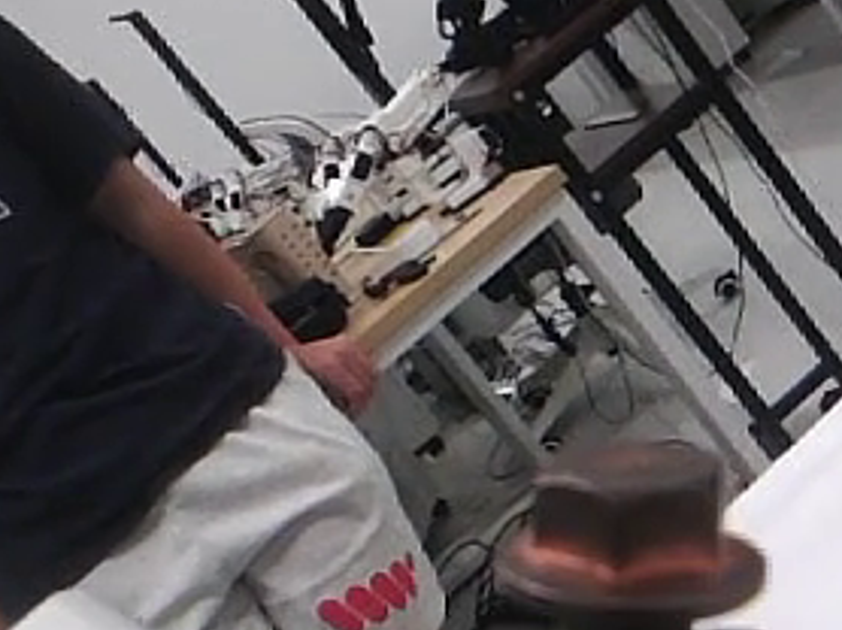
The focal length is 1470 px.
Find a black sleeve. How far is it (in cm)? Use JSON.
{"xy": [65, 125], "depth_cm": 152.4}
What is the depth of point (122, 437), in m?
1.425
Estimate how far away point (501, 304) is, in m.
3.136
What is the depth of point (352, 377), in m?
1.653
